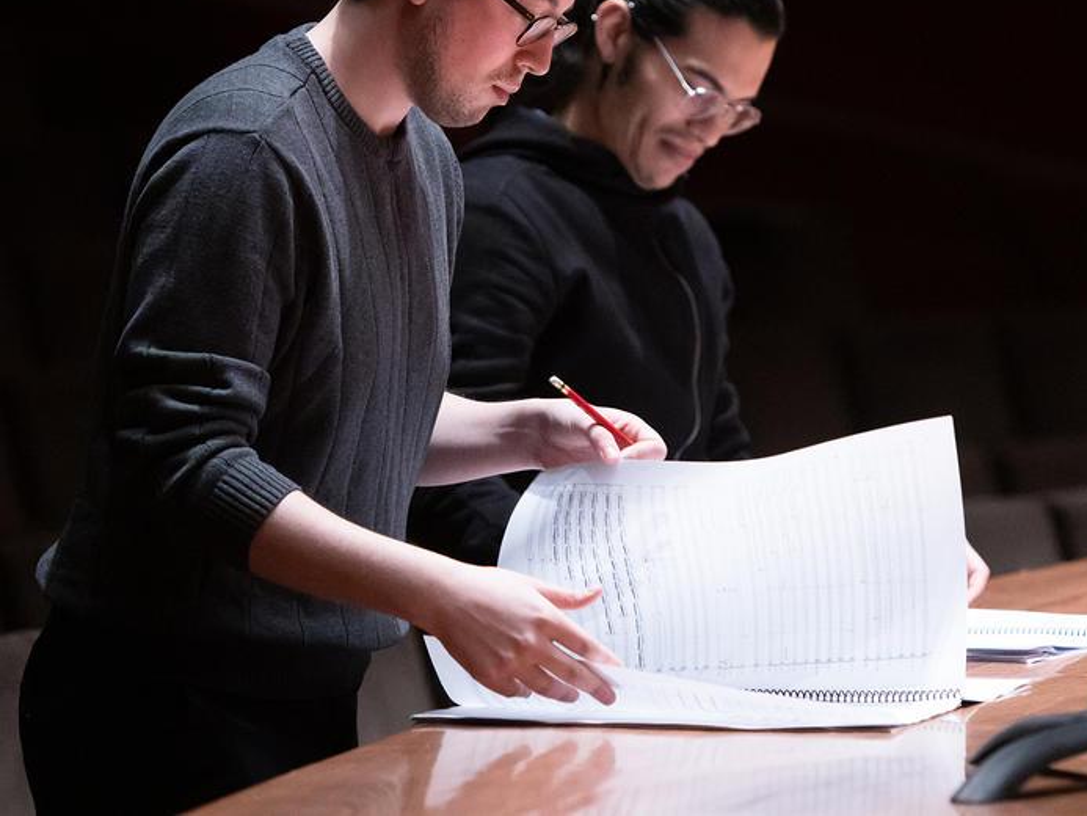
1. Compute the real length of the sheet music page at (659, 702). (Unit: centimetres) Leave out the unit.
41
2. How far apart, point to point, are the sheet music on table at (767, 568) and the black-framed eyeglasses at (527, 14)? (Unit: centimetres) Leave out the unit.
49
